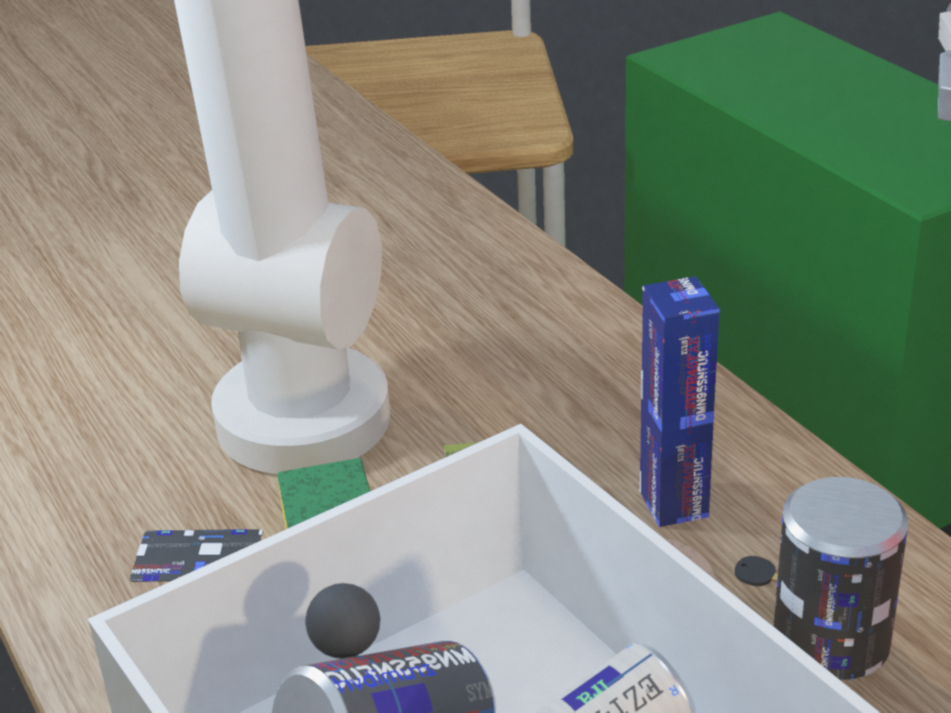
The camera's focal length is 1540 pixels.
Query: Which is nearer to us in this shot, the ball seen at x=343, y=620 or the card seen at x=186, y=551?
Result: The ball
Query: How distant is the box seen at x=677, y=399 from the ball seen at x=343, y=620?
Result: 11.7 in
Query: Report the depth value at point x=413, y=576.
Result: 39.3 in
